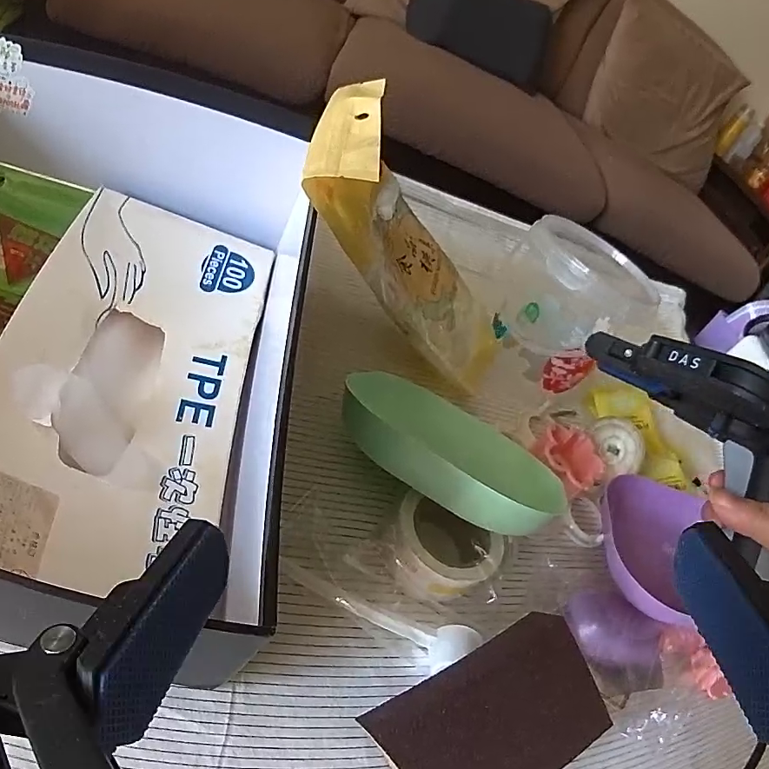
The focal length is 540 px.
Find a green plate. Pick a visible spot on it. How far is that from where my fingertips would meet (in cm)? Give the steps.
Where the fingertips would meet: at (447, 511), depth ≈ 13.1 cm
Green plate: at (417, 434), depth ≈ 24.1 cm
Forward = object depth − fingertip depth = 24.1 − 13.1 = 11.0 cm
Right of the fingertips ≈ -1.4 cm
Down from the fingertips ≈ -0.6 cm
Straight-line distance = √(forward² + right² + down²) = √(11.0² + (-1.4)² + (-0.6)²) = 11.1 cm
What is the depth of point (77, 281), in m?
0.231
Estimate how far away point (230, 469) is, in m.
0.222
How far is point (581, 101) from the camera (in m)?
1.396
